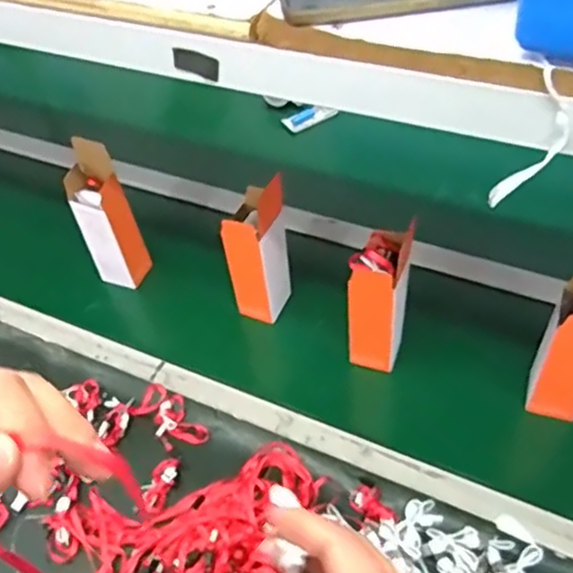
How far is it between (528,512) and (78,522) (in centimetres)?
52.5

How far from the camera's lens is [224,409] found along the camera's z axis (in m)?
0.89

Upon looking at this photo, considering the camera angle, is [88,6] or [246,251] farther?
[246,251]

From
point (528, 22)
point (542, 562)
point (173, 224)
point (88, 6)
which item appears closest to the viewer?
point (528, 22)

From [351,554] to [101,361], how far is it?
2.356 feet

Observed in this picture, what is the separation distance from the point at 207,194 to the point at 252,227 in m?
0.33

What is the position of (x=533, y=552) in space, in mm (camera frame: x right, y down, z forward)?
(268, 289, 739)

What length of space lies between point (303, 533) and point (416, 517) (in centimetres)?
47.2

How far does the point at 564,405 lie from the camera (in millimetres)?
813

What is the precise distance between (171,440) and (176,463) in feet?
0.13

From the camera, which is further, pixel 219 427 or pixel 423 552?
pixel 219 427

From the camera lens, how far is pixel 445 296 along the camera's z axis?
929 millimetres

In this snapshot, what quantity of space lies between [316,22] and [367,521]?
0.56m

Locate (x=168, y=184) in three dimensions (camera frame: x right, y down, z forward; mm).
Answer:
(-211, -182, 1184)

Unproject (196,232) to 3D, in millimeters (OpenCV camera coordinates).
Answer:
(-149, -90, 1096)

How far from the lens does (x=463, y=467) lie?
94.7cm

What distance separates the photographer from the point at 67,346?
3.247ft

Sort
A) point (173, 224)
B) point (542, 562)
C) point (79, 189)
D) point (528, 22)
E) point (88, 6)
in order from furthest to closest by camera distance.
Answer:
point (173, 224), point (79, 189), point (542, 562), point (88, 6), point (528, 22)

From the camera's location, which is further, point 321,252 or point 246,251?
point 321,252

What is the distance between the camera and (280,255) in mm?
956

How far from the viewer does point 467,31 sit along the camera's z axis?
1.448 ft

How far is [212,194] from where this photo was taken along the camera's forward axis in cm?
116.1

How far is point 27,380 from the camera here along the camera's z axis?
0.27 meters
